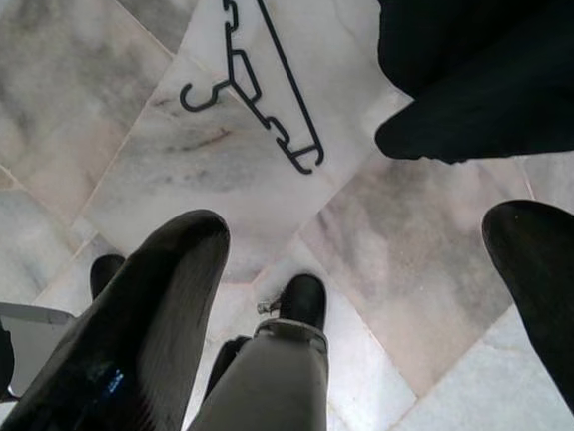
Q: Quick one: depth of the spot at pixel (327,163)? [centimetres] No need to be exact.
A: 62 cm
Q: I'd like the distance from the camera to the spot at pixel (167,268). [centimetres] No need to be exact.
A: 7 cm
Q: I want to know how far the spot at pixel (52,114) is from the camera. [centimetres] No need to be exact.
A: 67 cm
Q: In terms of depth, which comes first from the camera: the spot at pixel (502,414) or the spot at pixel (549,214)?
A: the spot at pixel (549,214)
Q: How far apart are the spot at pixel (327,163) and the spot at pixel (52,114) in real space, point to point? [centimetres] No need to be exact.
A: 46 cm
